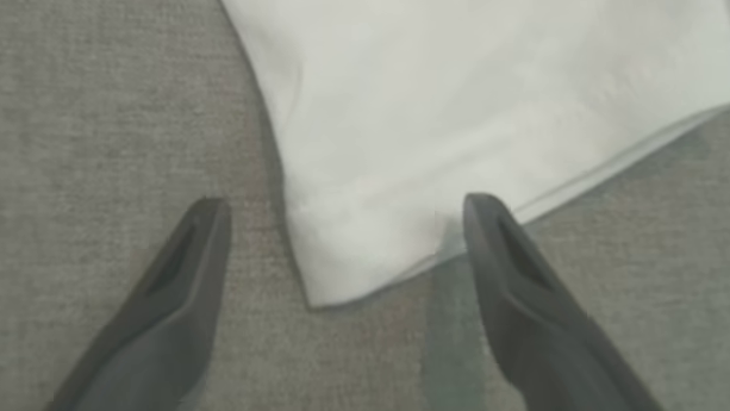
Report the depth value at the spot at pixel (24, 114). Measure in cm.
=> 9.5
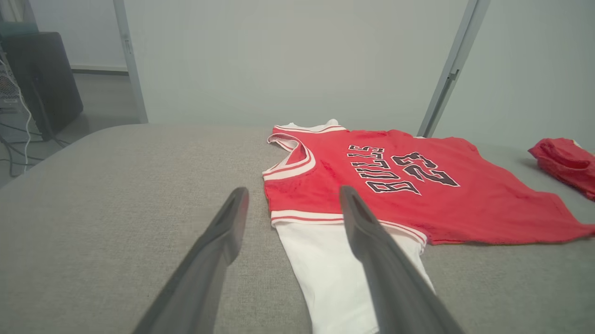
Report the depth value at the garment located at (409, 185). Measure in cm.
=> 31.4
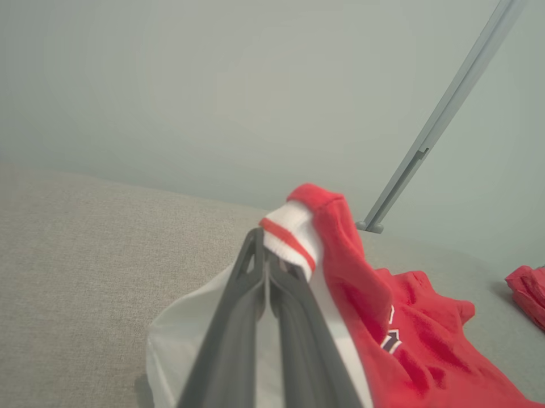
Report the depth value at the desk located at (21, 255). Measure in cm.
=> 20.9
